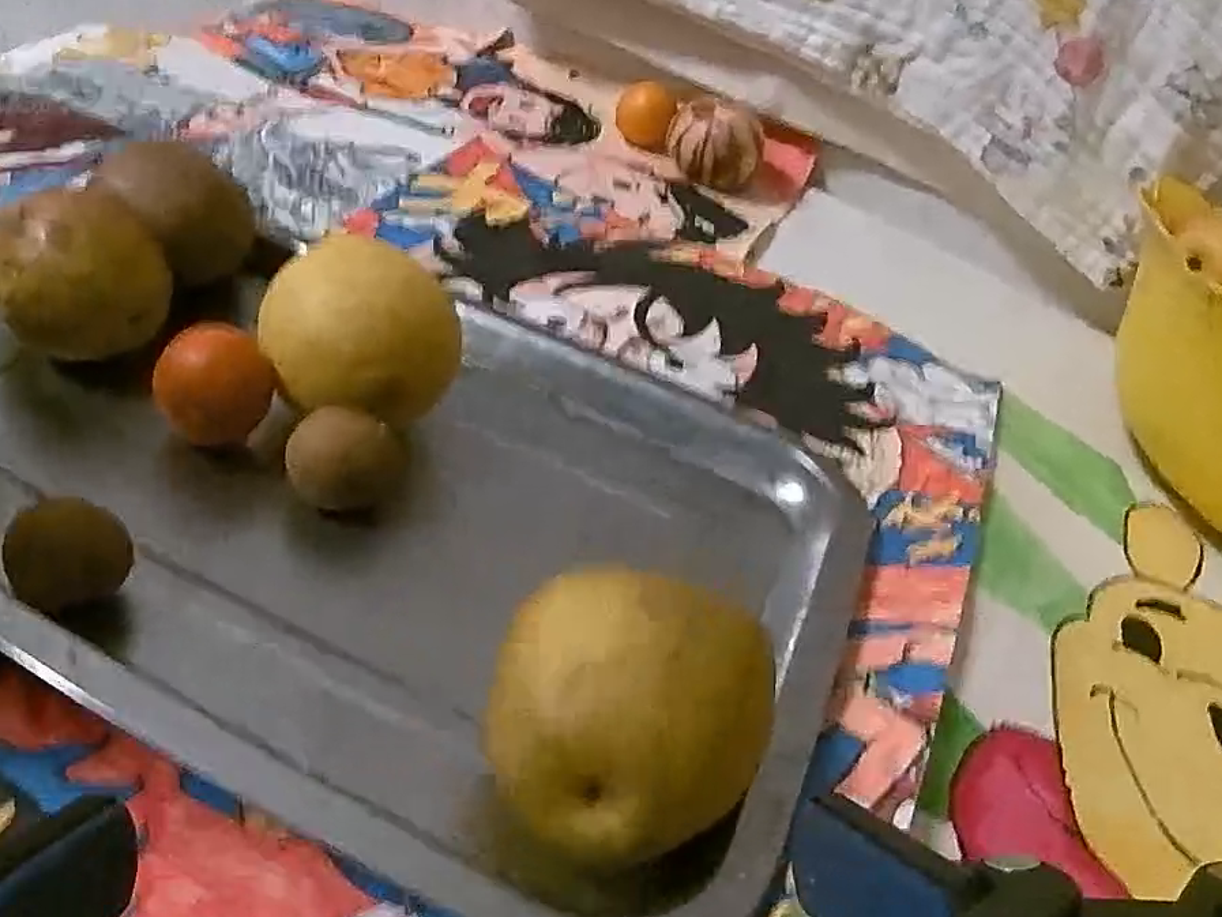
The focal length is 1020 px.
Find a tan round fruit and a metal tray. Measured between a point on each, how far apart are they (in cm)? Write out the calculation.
Tan round fruit: pixel (357, 329), depth ≈ 26.1 cm
Metal tray: pixel (312, 661), depth ≈ 23.1 cm
Offset across the image ≈ 8.4 cm
Depth offset = 26.1 - 23.1 = 3.0 cm
Distance = sqrt(offset across the image^2 + depth offset^2) = sqrt(8.4^2 + 3.0^2) = 8.9 cm
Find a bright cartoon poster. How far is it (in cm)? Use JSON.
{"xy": [1151, 710], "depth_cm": 26.8}
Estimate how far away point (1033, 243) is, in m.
0.467
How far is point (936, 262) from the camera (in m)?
0.479
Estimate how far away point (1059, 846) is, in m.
0.224
